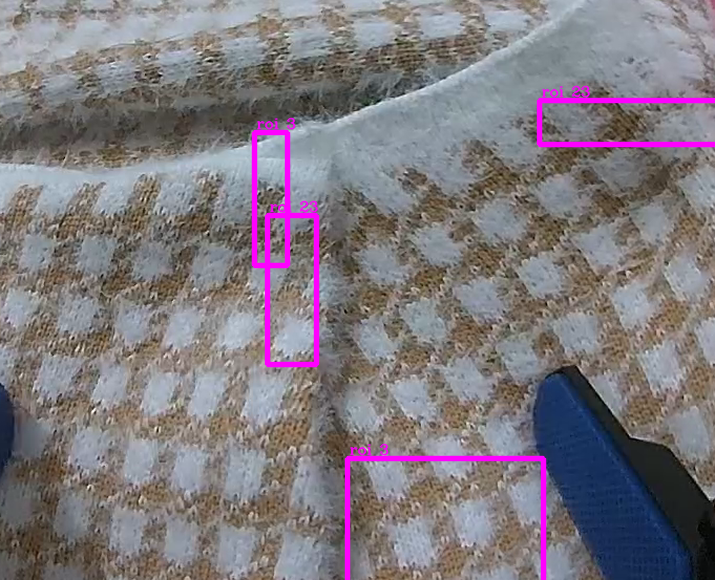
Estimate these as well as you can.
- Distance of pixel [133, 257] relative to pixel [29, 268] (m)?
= 0.022
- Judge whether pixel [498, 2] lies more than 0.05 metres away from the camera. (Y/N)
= Y
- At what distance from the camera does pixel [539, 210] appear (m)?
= 0.114
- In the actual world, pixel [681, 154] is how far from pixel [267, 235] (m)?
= 0.077
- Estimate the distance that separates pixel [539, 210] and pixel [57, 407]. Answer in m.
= 0.095
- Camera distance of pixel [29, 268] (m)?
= 0.117
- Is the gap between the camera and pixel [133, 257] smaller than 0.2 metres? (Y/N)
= Y
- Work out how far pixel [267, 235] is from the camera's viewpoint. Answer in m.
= 0.119
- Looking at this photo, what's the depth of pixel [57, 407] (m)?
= 0.110
